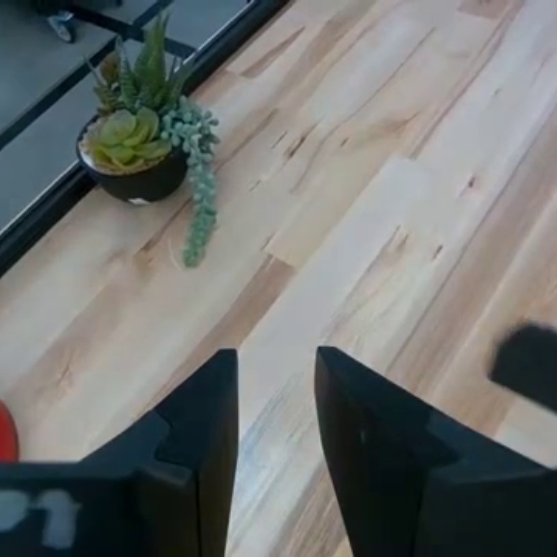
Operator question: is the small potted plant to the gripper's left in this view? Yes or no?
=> yes
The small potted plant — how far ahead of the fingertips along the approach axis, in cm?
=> 33.4 centimetres
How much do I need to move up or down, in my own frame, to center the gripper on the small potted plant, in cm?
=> up: 2.4 centimetres
